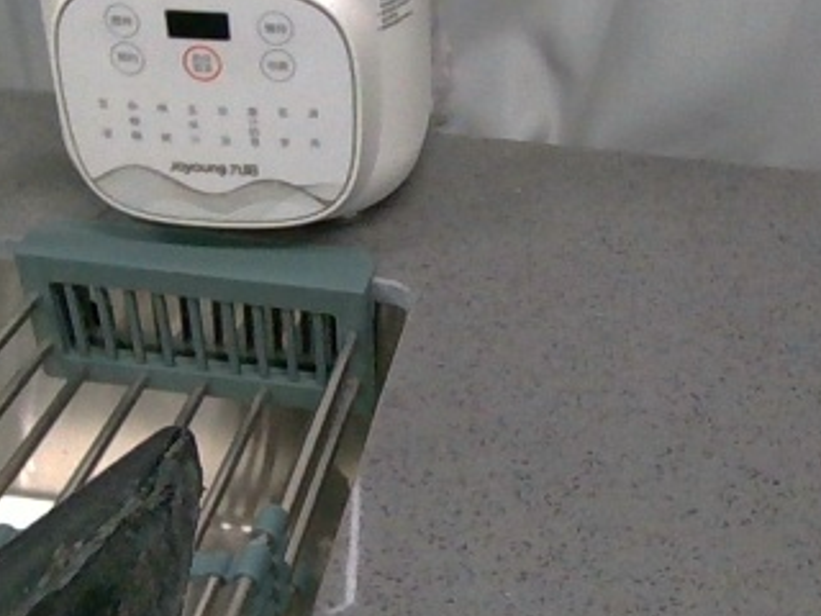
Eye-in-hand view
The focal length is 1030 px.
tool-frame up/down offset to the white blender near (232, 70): Down 9 centimeters.
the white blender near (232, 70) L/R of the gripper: Left.
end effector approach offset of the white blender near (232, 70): 40 centimeters.
